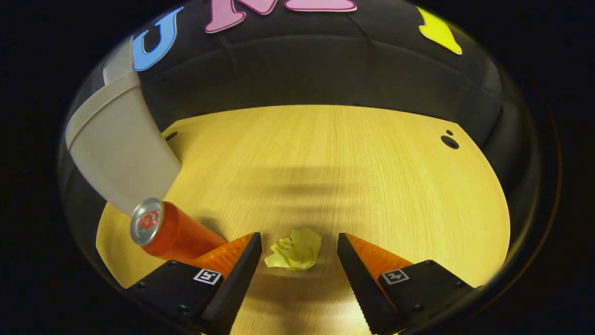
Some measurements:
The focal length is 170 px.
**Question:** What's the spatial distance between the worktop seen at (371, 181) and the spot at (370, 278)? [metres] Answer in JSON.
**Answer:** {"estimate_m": 0.178}

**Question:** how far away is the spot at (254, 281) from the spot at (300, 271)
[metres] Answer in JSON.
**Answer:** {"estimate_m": 0.057}

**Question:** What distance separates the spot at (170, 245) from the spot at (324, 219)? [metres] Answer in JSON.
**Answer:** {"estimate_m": 0.175}

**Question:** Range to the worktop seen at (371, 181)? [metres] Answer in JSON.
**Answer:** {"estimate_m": 0.223}

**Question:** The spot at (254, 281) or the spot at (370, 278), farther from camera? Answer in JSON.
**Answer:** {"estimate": "spot at (254, 281)"}

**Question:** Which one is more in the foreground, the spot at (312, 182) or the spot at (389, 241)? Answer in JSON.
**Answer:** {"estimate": "spot at (389, 241)"}

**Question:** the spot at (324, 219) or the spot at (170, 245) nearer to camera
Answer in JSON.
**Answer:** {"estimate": "spot at (170, 245)"}

